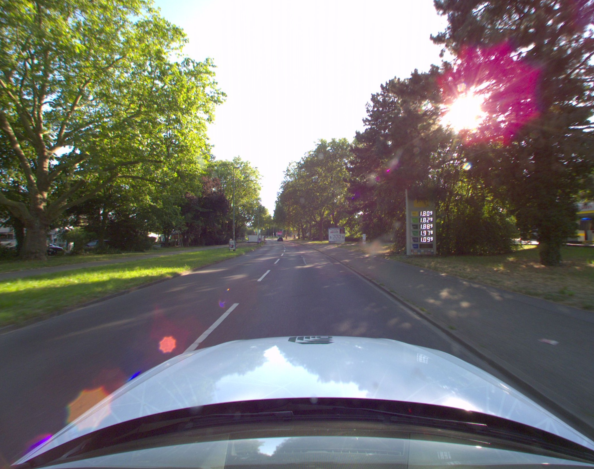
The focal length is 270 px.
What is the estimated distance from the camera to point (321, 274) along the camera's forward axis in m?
10.7

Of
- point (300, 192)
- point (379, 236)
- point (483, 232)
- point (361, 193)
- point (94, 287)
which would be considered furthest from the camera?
point (300, 192)

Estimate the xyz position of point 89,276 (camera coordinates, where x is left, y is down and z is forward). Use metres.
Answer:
(7.48, 1.50, 10.07)

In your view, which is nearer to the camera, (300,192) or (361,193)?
(361,193)

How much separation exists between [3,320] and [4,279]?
8278 mm

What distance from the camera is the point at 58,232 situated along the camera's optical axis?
2064 centimetres

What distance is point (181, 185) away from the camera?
22.7 m

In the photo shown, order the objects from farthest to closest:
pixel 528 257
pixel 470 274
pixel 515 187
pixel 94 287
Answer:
pixel 528 257
pixel 515 187
pixel 470 274
pixel 94 287

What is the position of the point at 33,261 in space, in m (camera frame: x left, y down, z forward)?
(16.03, 1.64, 17.12)

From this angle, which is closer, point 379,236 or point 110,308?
point 110,308

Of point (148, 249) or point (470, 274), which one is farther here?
point (148, 249)

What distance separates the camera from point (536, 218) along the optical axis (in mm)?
9708

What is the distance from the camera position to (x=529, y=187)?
9884 millimetres

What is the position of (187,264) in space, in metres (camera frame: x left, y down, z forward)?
(5.94, 1.60, 15.05)

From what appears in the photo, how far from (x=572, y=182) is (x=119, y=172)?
80.0ft

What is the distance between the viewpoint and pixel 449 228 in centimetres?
1587

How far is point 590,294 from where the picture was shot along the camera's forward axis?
17.8ft

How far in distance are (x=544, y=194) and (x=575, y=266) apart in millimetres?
2679

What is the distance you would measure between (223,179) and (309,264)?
4766 cm

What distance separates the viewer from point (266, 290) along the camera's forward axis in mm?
7624

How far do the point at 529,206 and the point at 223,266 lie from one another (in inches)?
563

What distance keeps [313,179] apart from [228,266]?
1433 inches

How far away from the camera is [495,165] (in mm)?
13575
